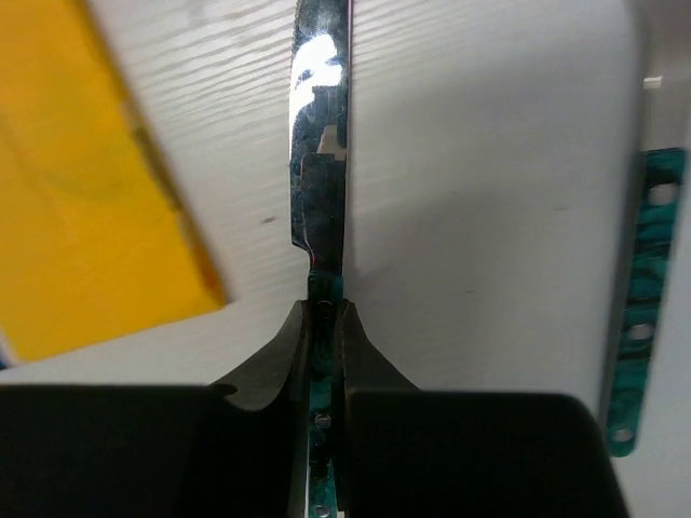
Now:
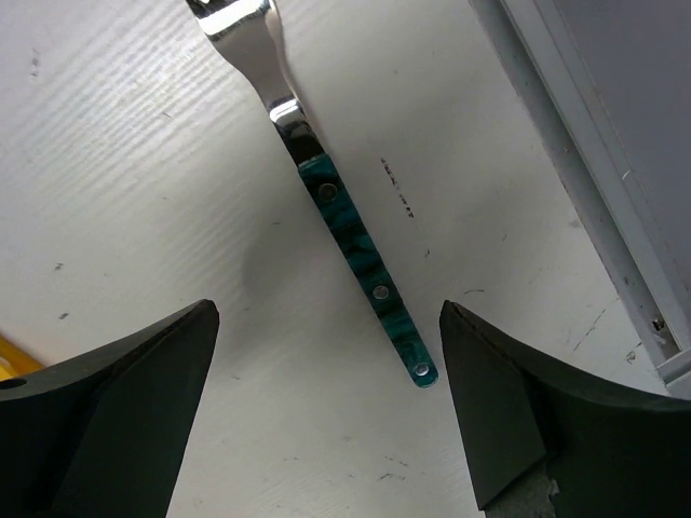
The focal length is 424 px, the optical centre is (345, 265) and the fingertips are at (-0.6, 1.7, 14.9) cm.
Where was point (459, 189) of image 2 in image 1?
out of view
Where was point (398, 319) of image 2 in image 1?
[637, 369]
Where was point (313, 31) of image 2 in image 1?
out of view
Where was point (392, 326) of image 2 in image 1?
[624, 374]
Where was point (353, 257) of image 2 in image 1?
[642, 280]
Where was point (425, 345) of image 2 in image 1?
[641, 408]
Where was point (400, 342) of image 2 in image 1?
[618, 394]
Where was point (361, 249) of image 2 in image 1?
[653, 276]
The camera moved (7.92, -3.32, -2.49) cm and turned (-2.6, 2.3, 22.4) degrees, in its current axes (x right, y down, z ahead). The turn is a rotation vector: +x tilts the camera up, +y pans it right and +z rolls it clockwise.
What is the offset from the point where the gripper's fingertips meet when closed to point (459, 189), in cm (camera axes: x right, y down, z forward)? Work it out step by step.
Match in image 1: out of view, so can't triangulate
Depth ≈ 16.3 cm
Right of the camera = (x - centre x) × depth / focal length = (459 - 345) × 16.3 / 424 = 4.4 cm
Down from the camera = (y - centre y) × depth / focal length = (189 - 265) × 16.3 / 424 = -2.9 cm
From the fingertips = (right, down, depth) - fingertips = (4.4, -2.9, 16.3) - (-0.6, 1.7, 14.9) = (5.0, -4.6, 1.4) cm
Would the fingertips close on that exact spot? no
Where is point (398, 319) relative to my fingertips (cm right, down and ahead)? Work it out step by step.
Match in image 1: (637, 369)
Lens distortion: small
Corrected for the turn = (637, 369) rotated by (2.6, -2.3, -22.4) degrees = (625, 235)
Disparity in x = 625 - 398 = 227 px
Pixels from centre = 625 - 345 = 280 px
Depth = (focal length × move right - pixels from centre × move ahead) / disparity = (424 × 7.92 - 280 × (-2.49)) / 227 = (3358.08 - (-697.2)) / 227 = 4055.28 / 227 = 17.9 cm
Right of the camera = (x - centre x) × depth / focal length = (398 - 345) × 17.9 / 424 = 2.2 cm
Down from the camera = (y - centre y) × depth / focal length = (319 - 265) × 17.9 / 424 = 2.3 cm
From the fingertips = (right, down, depth) - fingertips = (2.2, 2.3, 17.9) - (-0.6, 1.7, 14.9) = (2.8, 0.6, 3.0) cm
Would the fingertips close on that exact spot? no
